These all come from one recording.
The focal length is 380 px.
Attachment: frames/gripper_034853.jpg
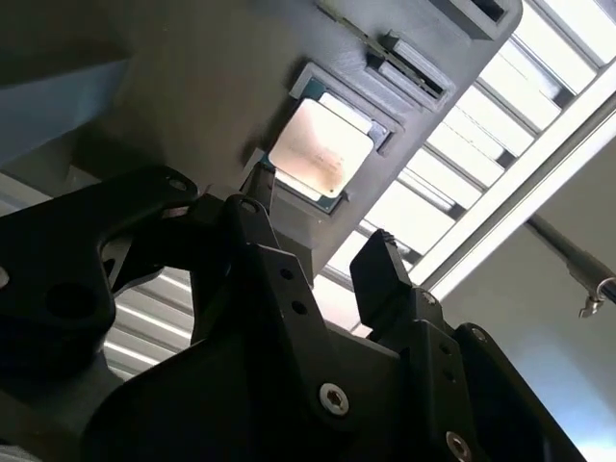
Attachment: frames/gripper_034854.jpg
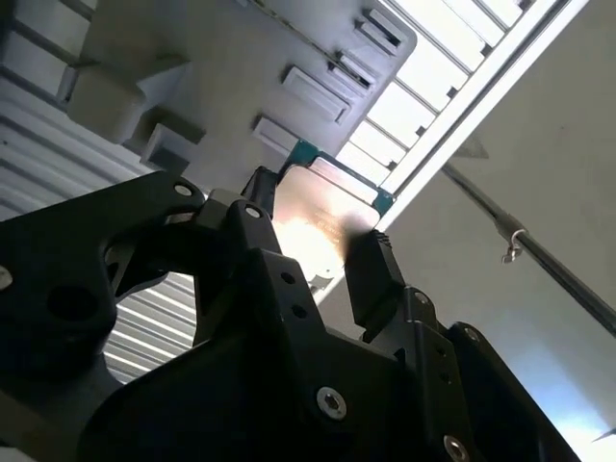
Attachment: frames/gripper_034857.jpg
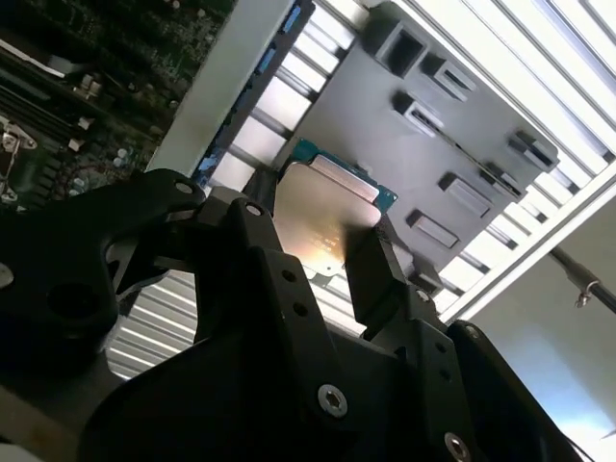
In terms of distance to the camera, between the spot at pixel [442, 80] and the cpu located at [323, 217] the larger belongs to the spot at pixel [442, 80].
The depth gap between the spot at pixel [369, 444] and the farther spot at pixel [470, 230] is 32.7 centimeters.
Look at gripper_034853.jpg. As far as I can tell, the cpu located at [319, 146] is 18.6 centimeters from the camera.
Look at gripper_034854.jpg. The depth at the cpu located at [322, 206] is 14.3 centimeters.
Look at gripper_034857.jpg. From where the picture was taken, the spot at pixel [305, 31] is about 29.8 centimeters away.
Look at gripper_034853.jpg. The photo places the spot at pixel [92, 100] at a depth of 15.9 centimeters.
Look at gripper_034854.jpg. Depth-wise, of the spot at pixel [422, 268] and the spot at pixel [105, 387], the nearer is the spot at pixel [105, 387].
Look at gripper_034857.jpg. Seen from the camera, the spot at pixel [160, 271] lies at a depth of 9.9 centimeters.
